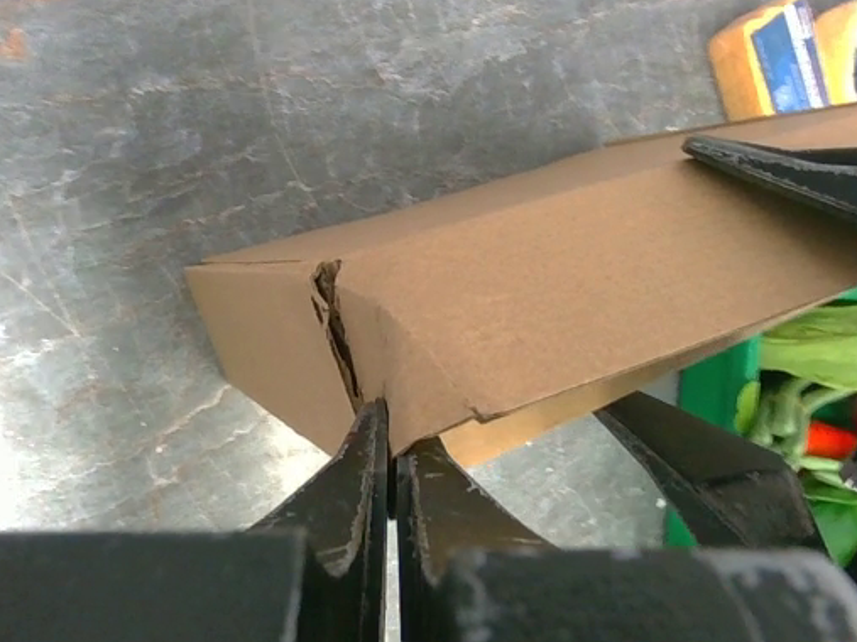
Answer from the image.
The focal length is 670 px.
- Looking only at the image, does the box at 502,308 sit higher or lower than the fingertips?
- higher
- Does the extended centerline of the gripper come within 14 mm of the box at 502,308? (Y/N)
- N
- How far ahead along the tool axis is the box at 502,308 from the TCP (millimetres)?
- 12 mm
